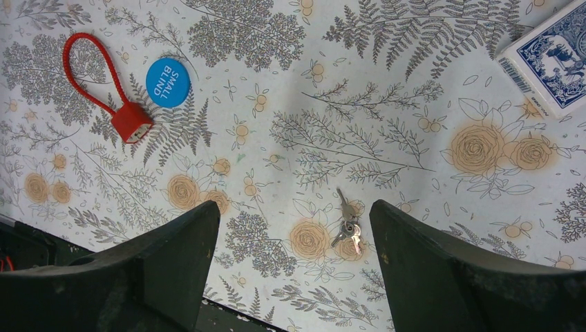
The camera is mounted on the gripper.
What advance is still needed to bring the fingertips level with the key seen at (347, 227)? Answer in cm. 6.0
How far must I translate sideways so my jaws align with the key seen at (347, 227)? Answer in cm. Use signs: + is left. -5.0
